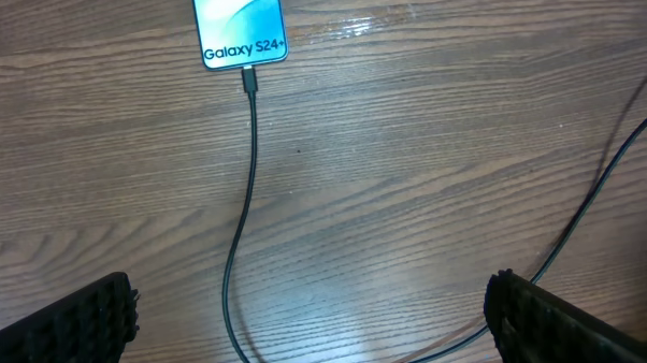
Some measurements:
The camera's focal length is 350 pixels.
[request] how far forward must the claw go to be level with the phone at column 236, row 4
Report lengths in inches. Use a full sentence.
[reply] Measured along the approach axis, the fingertips are short of the phone at column 236, row 4 by 10 in.
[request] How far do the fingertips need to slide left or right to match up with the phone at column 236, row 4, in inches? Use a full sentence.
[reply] The arm's lateral step to align the jaws with the phone at column 236, row 4 is 2 in to the left.
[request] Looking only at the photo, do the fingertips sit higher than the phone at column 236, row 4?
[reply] No.
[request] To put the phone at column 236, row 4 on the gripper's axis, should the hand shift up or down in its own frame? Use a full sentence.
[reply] For pointing at the phone at column 236, row 4, the required vertical shift in gripper coordinates is up.
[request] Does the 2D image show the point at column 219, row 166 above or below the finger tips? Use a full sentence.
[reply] In the 2D image, the point at column 219, row 166 is above the finger tips.
